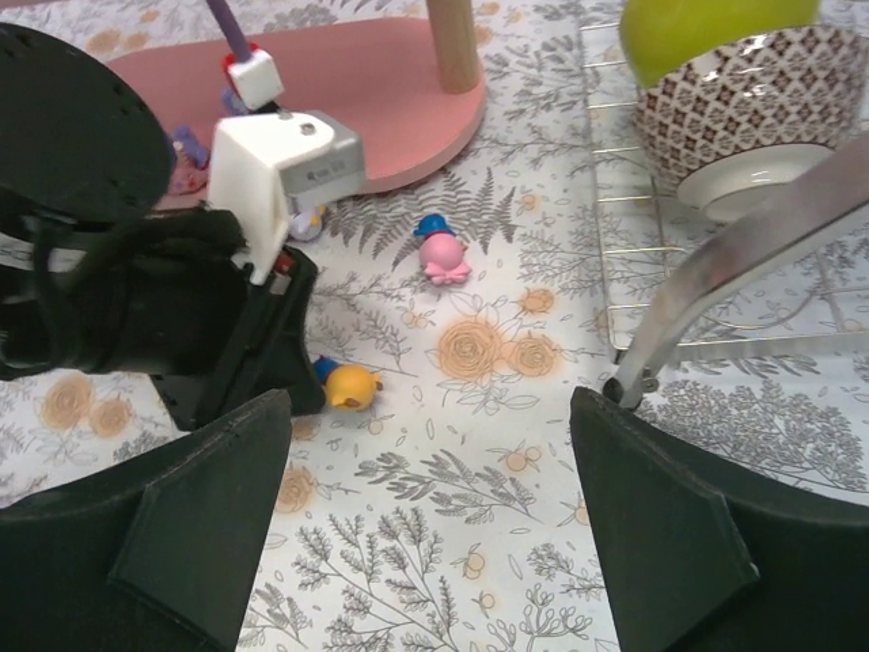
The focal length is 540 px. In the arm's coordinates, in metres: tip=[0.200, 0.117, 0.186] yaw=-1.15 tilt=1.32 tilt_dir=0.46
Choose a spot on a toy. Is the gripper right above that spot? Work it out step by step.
Toy: pixel (441, 251)
Where the gripper would land: (484, 496)
Offset right in the picture ≈ -0.020 m
Offset up in the picture ≈ 0.151 m
Picture right, in the arm's axes = (cos(yaw), sin(yaw)) = (cos(-1.15), sin(-1.15)) = (0.408, -0.913)
Picture up, in the arm's axes = (-sin(yaw), cos(yaw)) = (0.913, 0.408)
Move = offset right × picture right + offset up × picture up = -0.020 × (0.408, -0.913) + 0.151 × (0.913, 0.408) = (0.130, 0.080) m
Target = tip + move = (0.200, 0.117) + (0.130, 0.080) = (0.330, 0.197) m
Distance to move = √(0.130² + 0.080²) = 0.153 m
Lined up (within 0.02 m)? 0.153 ≥ 0.02, so no
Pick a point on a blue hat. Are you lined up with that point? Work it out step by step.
Blue hat: pixel (432, 223)
Where the gripper would land: (484, 496)
Offset right in the picture ≈ -0.027 m
Offset up in the picture ≈ 0.177 m
Picture right, in the arm's axes = (cos(yaw), sin(yaw)) = (cos(-1.15), sin(-1.15)) = (0.408, -0.913)
Picture up, in the arm's axes = (-sin(yaw), cos(yaw)) = (0.913, 0.408)
Move = offset right × picture right + offset up × picture up = -0.027 × (0.408, -0.913) + 0.177 × (0.913, 0.408) = (0.151, 0.097) m
Target = tip + move = (0.200, 0.117) + (0.151, 0.097) = (0.351, 0.214) m
Distance to move = √(0.151² + 0.097²) = 0.179 m
Lined up (within 0.02 m)? 0.179 ≥ 0.02, so no
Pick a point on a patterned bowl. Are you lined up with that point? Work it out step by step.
Patterned bowl: pixel (765, 105)
Where the gripper would land: (484, 496)
Offset right in the picture ≈ 0.147 m
Offset up in the picture ≈ 0.154 m
Picture right, in the arm's axes = (cos(yaw), sin(yaw)) = (cos(-1.15), sin(-1.15)) = (0.408, -0.913)
Picture up, in the arm's axes = (-sin(yaw), cos(yaw)) = (0.913, 0.408)
Move = offset right × picture right + offset up × picture up = 0.147 × (0.408, -0.913) + 0.154 × (0.913, 0.408) = (0.201, -0.071) m
Target = tip + move = (0.200, 0.117) + (0.201, -0.071) = (0.401, 0.046) m
Distance to move = √(0.201² + (-0.071)²) = 0.213 m
Lined up (within 0.02 m)? 0.213 ≥ 0.02, so no
